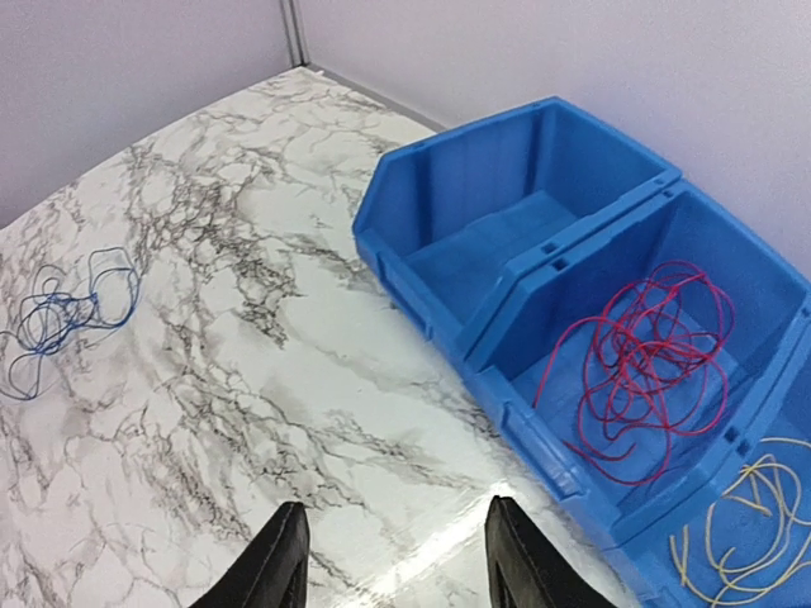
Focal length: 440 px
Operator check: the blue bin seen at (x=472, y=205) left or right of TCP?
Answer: Right.
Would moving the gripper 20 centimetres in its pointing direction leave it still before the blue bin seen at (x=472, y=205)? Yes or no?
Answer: Yes.
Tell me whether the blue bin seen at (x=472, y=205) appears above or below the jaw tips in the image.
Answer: Above.
